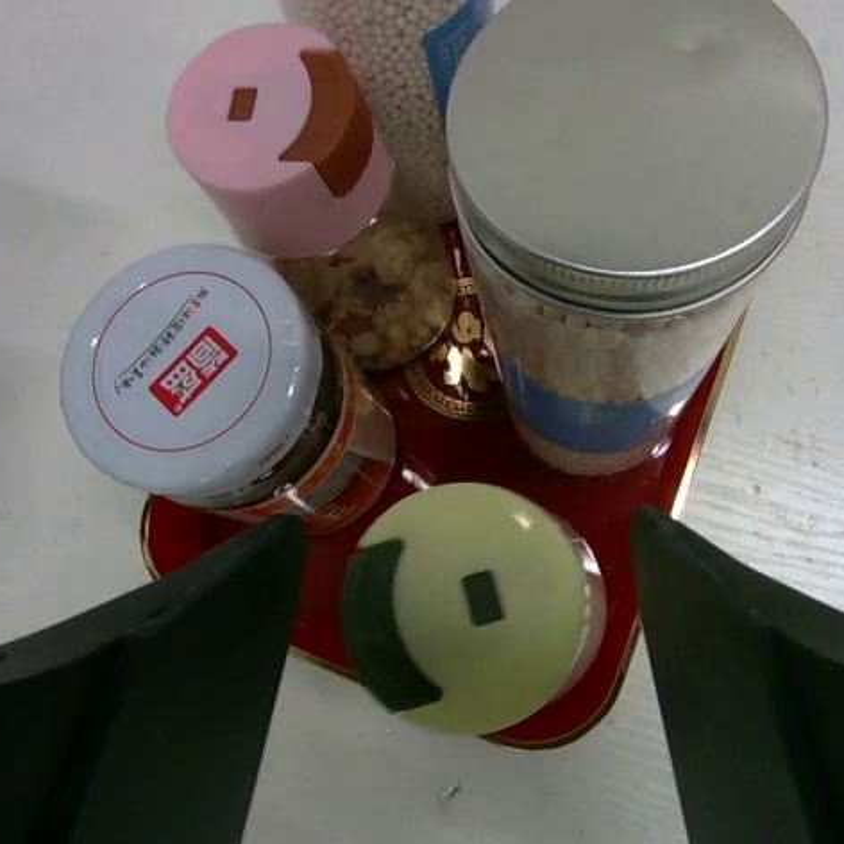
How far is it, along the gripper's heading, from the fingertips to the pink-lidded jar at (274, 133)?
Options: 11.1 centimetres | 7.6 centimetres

7.6 centimetres

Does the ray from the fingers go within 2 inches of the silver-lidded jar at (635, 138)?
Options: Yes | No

No

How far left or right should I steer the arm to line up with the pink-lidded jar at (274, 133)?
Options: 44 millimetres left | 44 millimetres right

44 millimetres left

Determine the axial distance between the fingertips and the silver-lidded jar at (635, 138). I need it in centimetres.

2.0 centimetres

